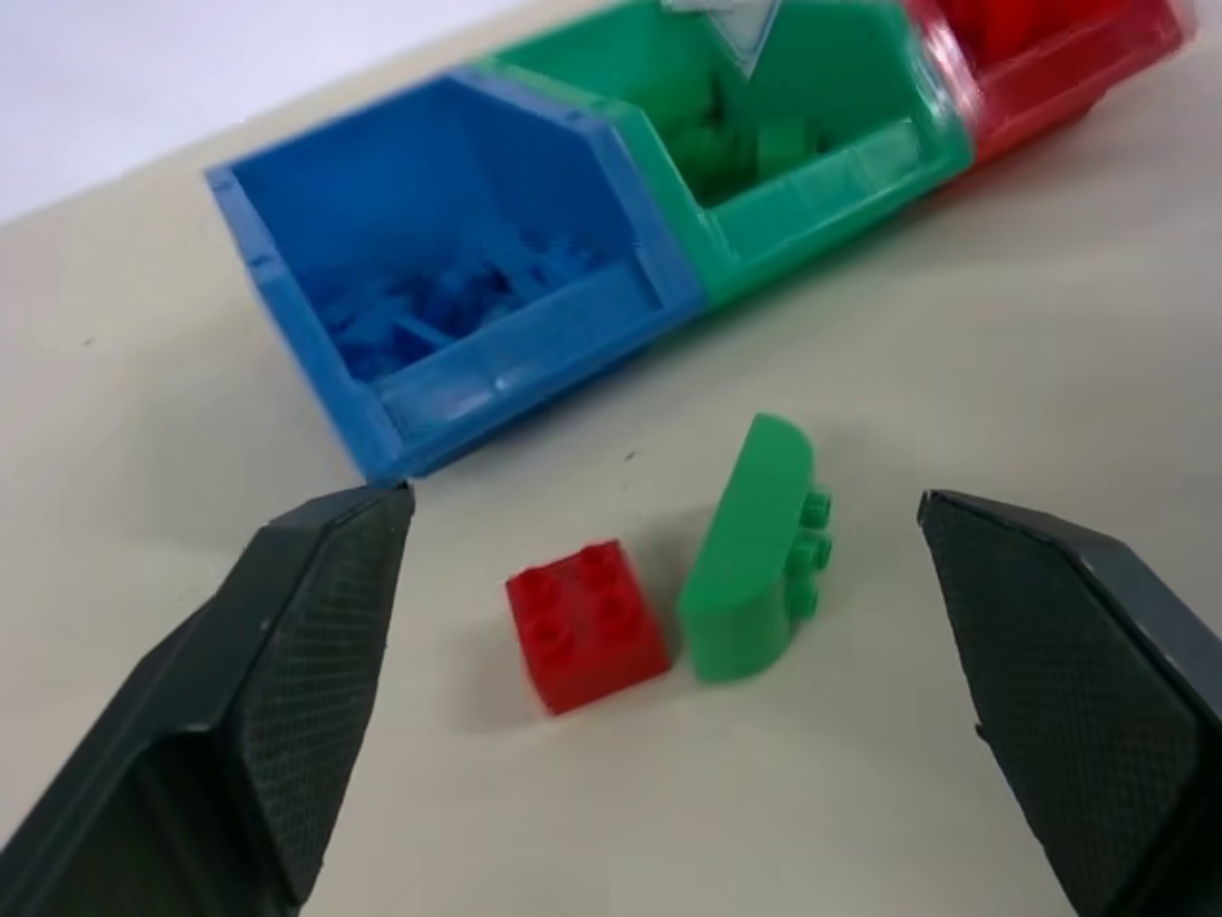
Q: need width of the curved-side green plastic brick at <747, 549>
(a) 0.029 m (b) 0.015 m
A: (a)
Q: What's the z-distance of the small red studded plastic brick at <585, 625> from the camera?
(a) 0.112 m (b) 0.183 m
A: (b)
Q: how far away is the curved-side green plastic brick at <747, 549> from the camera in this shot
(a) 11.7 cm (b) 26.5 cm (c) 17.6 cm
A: (c)
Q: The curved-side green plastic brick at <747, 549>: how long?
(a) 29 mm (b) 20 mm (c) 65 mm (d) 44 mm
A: (c)
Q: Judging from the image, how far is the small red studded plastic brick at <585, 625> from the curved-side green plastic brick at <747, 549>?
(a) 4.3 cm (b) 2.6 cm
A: (a)
